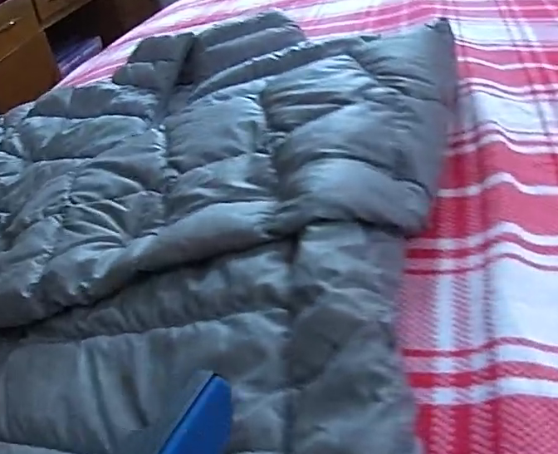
How much farther off is point column 492, row 66 than point column 488, row 323?
7.2 in
Am I right that point column 92, row 145 is closer to the camera than point column 203, row 234, or not?
Nope
I want to know how far point column 83, row 61 is from the camera.
72.8 in
Report the depth value at point column 299, row 409.
6.5 in
Report the depth value at point column 198, row 323.
8.2 in
Taking depth into account, what's the distance between point column 92, row 145 and point column 83, row 61?
66.3 in
